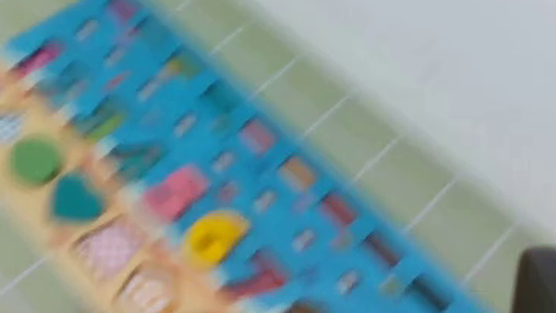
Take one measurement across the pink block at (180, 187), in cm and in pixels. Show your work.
Physical size ≈ 4.1 cm
Opposite edges: (154, 210), (199, 173)
Size in pixels = √((199 − 154)² + (210 − 173)²) = 58 px
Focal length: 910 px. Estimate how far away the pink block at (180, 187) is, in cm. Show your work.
Depth = focal length × physical size ÷ size in pixels = 910 × 4.1 ÷ 58 = 64.3 cm
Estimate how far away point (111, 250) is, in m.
0.575
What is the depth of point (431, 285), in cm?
59.1
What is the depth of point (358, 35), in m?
0.664
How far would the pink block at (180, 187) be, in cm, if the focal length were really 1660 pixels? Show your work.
Depth = focal length × physical size ÷ size in pixels = 1660 × 4.1 ÷ 58 = 117.3 cm
